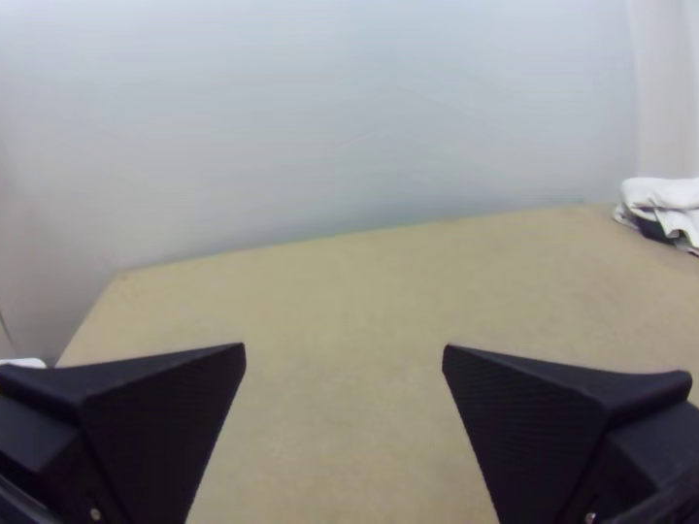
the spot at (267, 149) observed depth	509 millimetres
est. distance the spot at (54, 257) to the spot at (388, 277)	597 millimetres
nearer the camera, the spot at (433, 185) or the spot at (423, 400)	the spot at (423, 400)
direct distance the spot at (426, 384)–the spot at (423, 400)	17 millimetres
